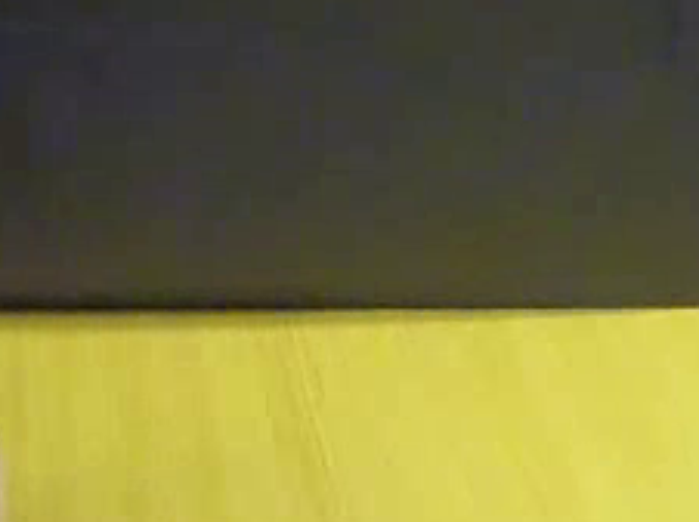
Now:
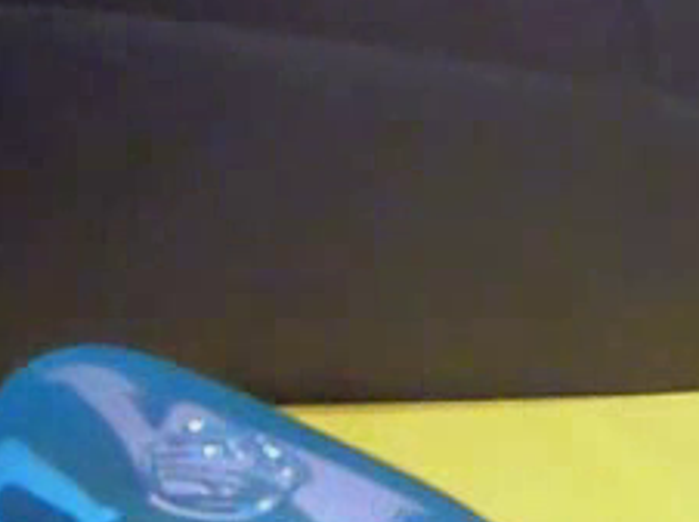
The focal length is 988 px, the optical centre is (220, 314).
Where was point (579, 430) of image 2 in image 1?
[525, 363]
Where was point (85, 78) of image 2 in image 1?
out of view
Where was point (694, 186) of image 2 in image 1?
[692, 166]
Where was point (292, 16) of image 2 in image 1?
[215, 20]
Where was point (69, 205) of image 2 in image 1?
out of view
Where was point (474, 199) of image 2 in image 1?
[430, 183]
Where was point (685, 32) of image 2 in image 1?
out of view
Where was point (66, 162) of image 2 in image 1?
out of view
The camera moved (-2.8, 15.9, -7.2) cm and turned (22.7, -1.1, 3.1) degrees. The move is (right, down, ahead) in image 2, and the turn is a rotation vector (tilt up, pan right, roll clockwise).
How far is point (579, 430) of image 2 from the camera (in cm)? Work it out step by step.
Match in image 1: (525, 363)
Lens distortion: too large to triangulate
Estimated depth: about 56.8 cm
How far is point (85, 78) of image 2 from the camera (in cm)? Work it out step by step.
Match in image 1: out of view, so can't triangulate
Estimated depth: about 39.3 cm
